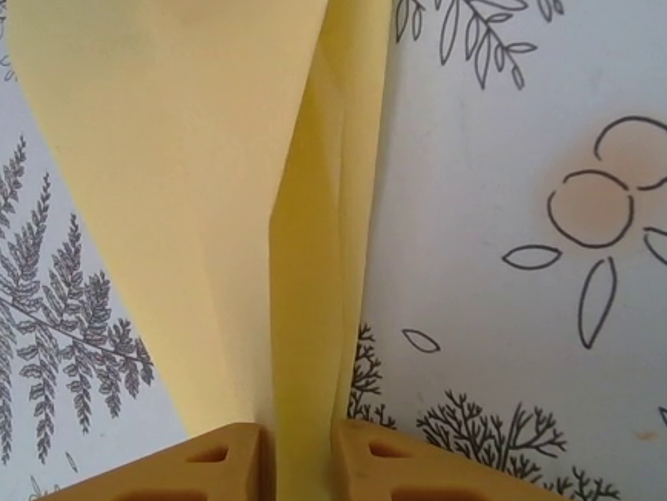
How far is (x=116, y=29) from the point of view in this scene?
0.370 feet

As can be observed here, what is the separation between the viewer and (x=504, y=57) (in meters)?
0.077

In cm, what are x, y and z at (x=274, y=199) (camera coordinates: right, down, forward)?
(-0.9, -0.8, 9.6)

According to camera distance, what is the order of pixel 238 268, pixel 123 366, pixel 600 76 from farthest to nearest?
pixel 123 366
pixel 238 268
pixel 600 76

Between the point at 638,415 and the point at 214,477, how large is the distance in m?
0.051

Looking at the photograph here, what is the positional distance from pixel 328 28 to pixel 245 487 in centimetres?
6.3

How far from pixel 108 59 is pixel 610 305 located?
98 mm

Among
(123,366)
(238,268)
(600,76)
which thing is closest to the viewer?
(600,76)

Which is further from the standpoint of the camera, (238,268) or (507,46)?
(238,268)

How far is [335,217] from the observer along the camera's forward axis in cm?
9.1

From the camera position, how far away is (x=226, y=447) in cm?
8.2

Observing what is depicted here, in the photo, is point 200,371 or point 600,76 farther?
point 200,371

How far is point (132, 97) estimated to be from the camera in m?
0.112

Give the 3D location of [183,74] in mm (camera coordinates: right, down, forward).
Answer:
(-26, -31, 104)

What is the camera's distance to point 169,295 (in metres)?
0.113

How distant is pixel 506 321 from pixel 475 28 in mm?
38

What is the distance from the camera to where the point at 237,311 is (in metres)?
0.103

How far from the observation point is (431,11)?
8.1 cm

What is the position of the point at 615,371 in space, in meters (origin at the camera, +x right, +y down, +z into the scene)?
(0.033, 0.014, 0.074)

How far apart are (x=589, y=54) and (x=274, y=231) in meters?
0.050

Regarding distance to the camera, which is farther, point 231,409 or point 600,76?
point 231,409

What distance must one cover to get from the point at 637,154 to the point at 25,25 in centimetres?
12.4

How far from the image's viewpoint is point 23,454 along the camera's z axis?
0.481ft
